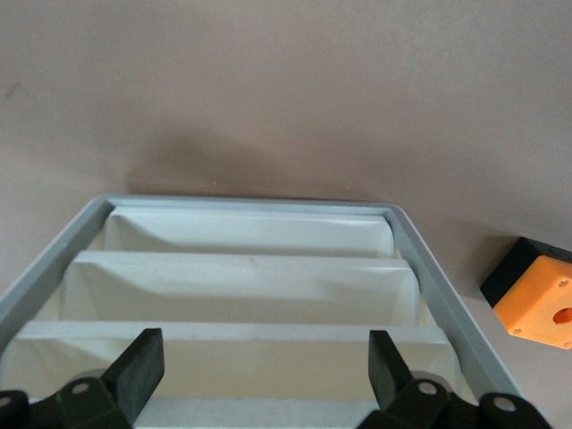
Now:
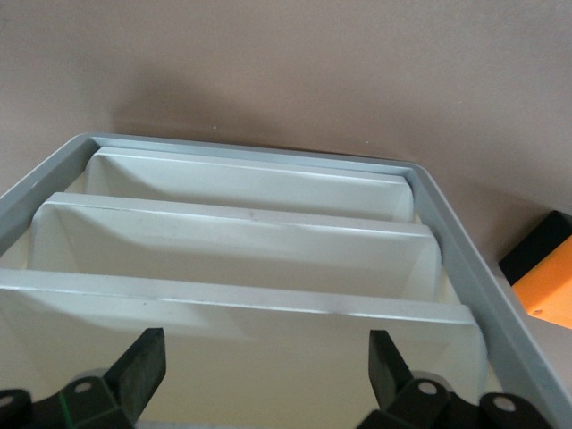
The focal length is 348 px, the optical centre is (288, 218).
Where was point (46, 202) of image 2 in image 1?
[74, 260]
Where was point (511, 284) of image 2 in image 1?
[492, 306]
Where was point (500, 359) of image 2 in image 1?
[471, 372]
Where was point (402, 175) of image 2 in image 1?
[382, 215]
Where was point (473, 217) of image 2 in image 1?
[450, 247]
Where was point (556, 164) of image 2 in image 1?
[515, 196]
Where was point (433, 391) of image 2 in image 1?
on the gripper
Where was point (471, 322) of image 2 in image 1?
[445, 341]
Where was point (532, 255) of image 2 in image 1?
[507, 278]
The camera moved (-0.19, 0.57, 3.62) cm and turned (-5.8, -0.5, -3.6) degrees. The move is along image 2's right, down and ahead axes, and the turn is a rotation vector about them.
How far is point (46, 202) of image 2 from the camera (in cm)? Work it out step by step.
Match in image 1: (74, 260)
Lens distortion: small
With the camera's turn undone = (74, 260) rotated by (5.8, 0.5, 3.6) degrees = (78, 211)
Disparity in x = 78 - 46 = 32 px
Pixels from centre = 78 - 288 = -210 px
Depth = (focal length * move right - pixels from centre * move ahead) / disparity = (348 * (-0.19) - (-210) * 3.62) / 32 = (-66.12 - (-760.2)) / 32 = 694.08 / 32 = 21.7 cm
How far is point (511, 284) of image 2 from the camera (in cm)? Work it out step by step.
Match in image 1: (492, 306)
Lens distortion: small
With the camera's turn undone = (492, 306) rotated by (5.8, 0.5, 3.6) degrees = (487, 282)
Disparity in x = 487 - 511 = -24 px
Pixels from centre = 487 - 288 = 199 px
Depth = (focal length * move right - pixels from centre * move ahead) / disparity = (348 * (-0.19) - 199 * 3.62) / (-24) = (-66.12 - 720.38) / (-24) = -786.5 / (-24) = 32.8 cm
